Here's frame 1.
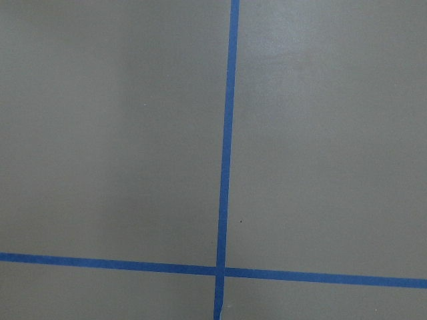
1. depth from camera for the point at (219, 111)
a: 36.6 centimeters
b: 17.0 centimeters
a: 36.6 centimeters
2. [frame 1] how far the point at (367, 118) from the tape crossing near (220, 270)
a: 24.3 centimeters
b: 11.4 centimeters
a: 24.3 centimeters
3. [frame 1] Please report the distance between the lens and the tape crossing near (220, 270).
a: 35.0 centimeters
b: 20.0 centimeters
a: 35.0 centimeters
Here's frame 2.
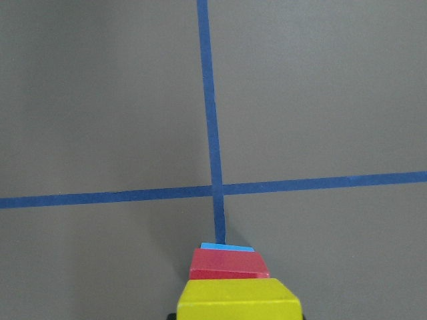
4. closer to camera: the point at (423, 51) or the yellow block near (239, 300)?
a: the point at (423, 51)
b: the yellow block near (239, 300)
b: the yellow block near (239, 300)
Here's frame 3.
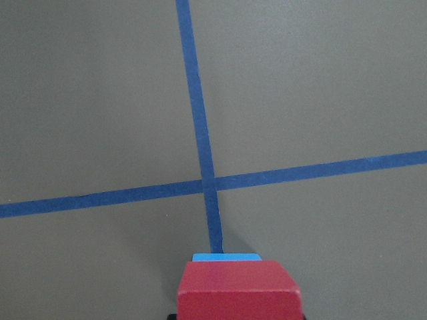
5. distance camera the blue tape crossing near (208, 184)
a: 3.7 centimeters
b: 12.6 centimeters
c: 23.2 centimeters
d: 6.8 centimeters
c: 23.2 centimeters
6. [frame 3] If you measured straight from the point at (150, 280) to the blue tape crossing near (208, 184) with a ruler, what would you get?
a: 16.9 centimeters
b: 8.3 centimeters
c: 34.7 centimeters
b: 8.3 centimeters
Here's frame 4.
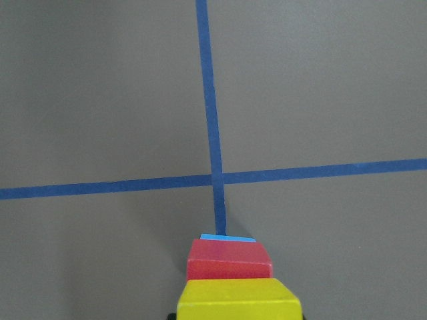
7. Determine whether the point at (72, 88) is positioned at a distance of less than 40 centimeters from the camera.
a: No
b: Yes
b: Yes
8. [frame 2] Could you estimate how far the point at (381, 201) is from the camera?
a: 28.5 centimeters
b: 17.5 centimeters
a: 28.5 centimeters
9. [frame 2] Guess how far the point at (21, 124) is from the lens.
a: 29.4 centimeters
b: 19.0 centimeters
a: 29.4 centimeters
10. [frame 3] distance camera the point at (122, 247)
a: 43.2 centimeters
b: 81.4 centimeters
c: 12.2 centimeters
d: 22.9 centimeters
d: 22.9 centimeters
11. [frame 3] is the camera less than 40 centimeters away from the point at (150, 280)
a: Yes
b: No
a: Yes
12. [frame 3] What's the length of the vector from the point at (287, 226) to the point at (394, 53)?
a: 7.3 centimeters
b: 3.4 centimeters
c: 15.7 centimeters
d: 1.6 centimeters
c: 15.7 centimeters
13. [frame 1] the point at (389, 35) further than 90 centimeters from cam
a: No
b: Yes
a: No
